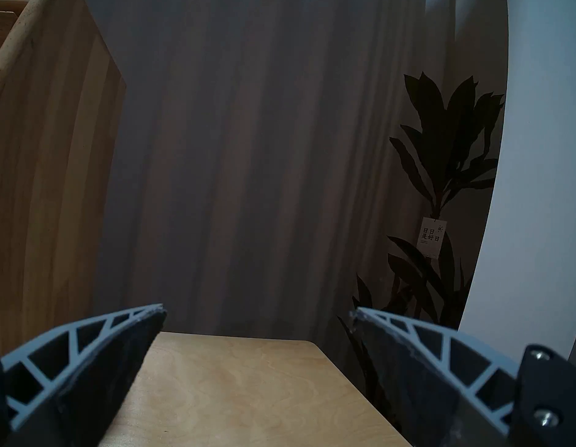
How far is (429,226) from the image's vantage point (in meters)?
1.114

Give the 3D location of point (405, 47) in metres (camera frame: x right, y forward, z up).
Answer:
(0.566, 1.350, 0.829)

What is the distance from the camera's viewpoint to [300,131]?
1.176 m

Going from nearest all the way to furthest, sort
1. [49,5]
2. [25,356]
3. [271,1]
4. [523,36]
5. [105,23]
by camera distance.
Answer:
[25,356], [49,5], [523,36], [105,23], [271,1]

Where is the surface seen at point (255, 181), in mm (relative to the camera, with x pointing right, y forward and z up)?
(-122, 1134, 163)

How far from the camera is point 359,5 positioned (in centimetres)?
123.3

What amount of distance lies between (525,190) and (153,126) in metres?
1.066

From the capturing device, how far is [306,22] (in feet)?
3.776

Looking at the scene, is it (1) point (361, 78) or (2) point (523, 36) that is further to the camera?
(1) point (361, 78)

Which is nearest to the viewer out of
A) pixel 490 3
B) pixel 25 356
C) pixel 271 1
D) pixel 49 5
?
pixel 25 356

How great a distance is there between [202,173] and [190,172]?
0.042 m

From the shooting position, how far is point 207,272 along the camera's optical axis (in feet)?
3.619

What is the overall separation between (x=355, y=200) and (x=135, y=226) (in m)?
0.906

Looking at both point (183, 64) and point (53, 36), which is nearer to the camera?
point (53, 36)

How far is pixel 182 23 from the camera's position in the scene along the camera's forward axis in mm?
986

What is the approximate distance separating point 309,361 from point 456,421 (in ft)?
1.680

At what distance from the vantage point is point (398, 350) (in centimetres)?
8.4

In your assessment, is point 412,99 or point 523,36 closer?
point 523,36

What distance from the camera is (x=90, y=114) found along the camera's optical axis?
324 millimetres

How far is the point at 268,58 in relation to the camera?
1.095 metres

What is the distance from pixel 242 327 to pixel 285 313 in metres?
0.188

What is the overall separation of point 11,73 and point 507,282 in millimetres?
745

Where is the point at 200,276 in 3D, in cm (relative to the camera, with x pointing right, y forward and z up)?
(-32.9, 109.6, -20.3)
